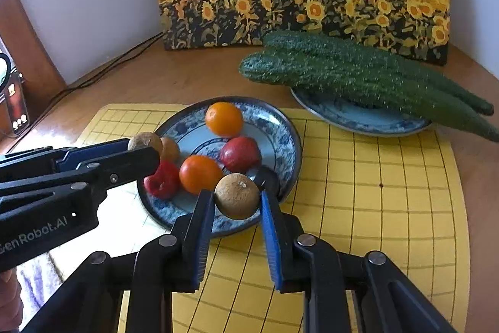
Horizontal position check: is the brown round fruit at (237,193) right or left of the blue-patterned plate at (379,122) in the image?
Left
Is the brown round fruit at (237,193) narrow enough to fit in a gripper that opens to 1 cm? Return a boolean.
False
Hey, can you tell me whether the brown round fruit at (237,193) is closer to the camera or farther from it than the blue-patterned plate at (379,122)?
Closer
